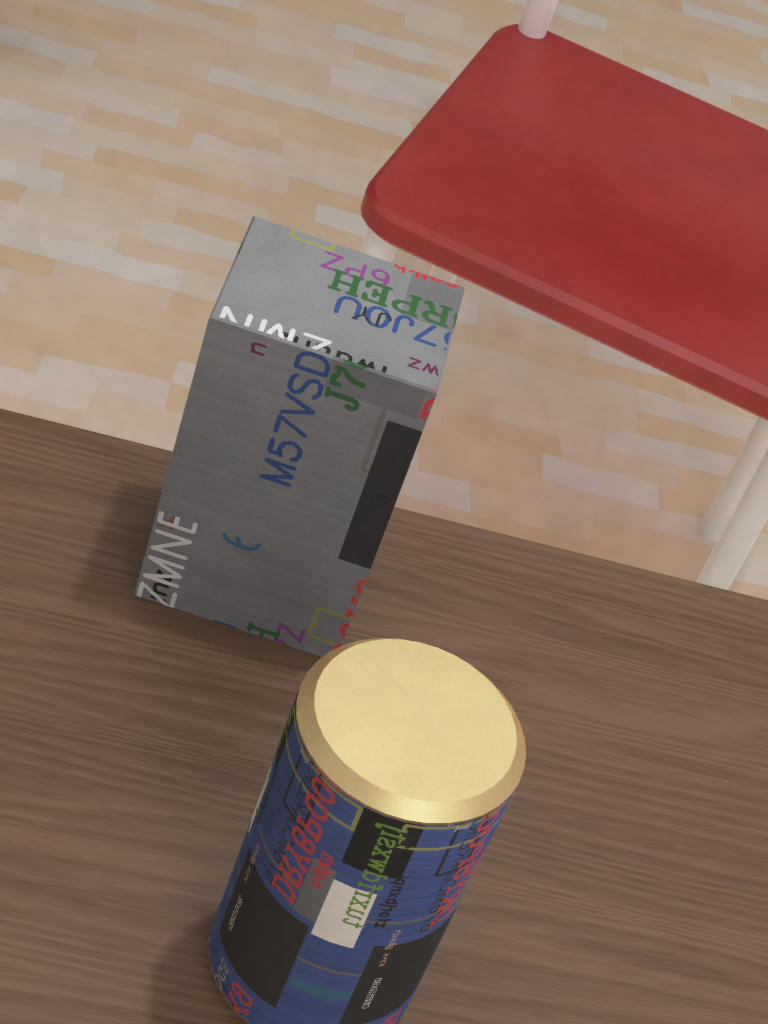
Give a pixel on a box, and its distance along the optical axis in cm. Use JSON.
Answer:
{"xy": [296, 436], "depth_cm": 66.4}

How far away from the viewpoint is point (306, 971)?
577mm

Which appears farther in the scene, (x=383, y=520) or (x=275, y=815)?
(x=383, y=520)

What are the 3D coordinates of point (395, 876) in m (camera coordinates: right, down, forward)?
(0.003, 0.099, 0.544)

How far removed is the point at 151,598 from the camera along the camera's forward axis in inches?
28.50

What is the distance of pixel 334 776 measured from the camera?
53.1 centimetres

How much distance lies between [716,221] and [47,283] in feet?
2.60

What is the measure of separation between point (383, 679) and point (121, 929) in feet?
0.43

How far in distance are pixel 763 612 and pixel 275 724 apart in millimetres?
227

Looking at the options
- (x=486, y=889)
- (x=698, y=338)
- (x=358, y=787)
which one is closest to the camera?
(x=358, y=787)

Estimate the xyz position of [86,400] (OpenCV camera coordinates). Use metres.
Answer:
(-0.310, -0.116, 2.082)

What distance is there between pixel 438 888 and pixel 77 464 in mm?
279

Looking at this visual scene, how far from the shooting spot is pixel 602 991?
654 mm

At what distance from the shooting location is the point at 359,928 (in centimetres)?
56.0

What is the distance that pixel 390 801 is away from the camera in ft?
1.73

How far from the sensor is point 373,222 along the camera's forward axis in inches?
65.40

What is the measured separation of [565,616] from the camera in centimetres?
78.0

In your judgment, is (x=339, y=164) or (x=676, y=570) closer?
(x=676, y=570)
